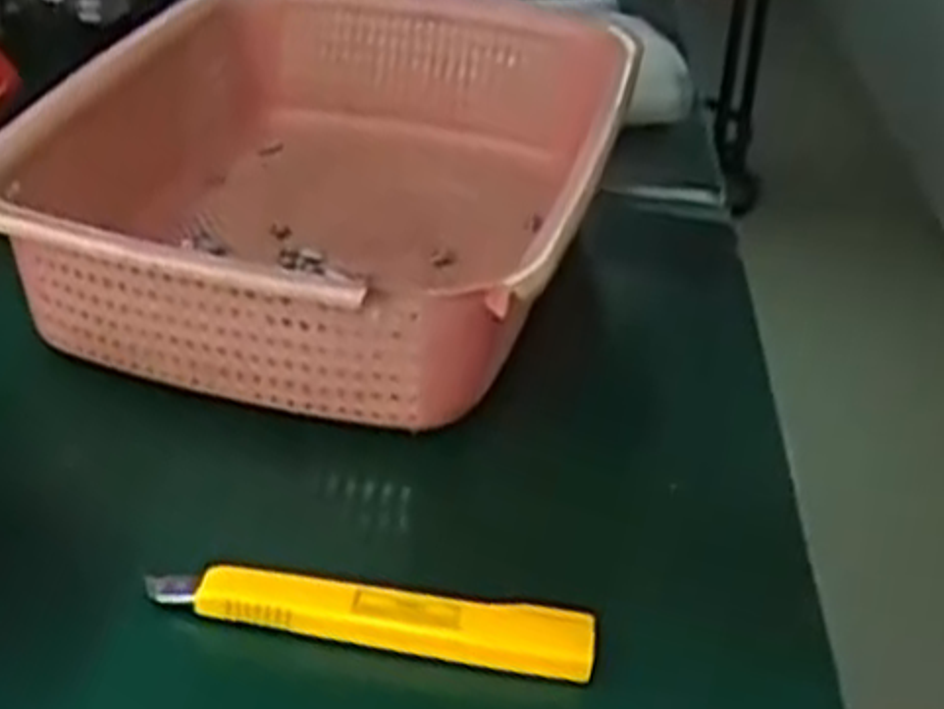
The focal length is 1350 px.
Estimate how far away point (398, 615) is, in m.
0.382
